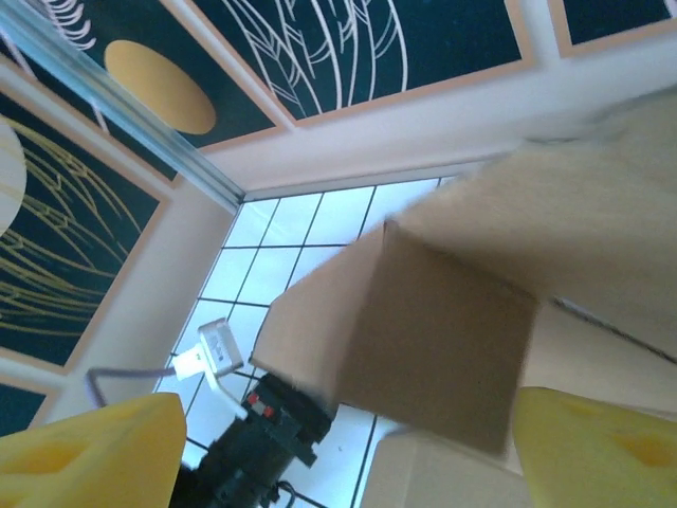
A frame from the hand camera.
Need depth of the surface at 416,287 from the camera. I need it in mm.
about 105 millimetres
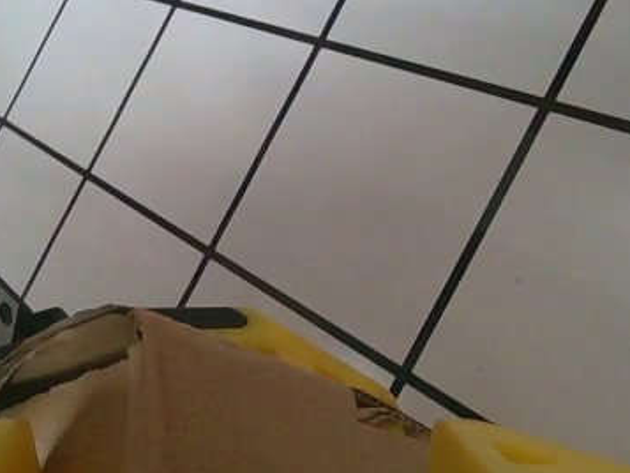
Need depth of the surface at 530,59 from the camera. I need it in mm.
about 245 millimetres
